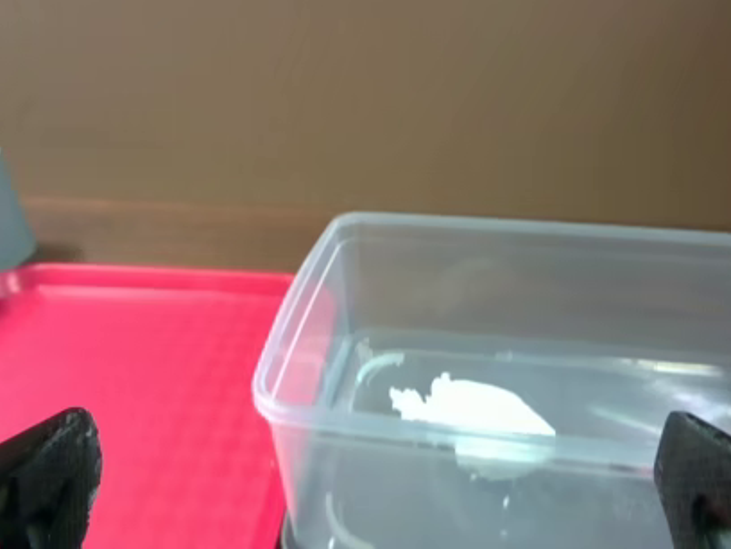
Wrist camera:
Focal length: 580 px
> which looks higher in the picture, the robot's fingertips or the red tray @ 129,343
The red tray @ 129,343 is higher in the picture.
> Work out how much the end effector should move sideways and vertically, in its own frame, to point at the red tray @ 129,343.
It's 18.1 cm to the left and 18.0 cm down.
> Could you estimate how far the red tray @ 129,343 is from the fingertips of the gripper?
Something like 37.2 cm.
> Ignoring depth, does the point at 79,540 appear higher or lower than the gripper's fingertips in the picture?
In the picture, the point at 79,540 appears lower than the gripper's fingertips.
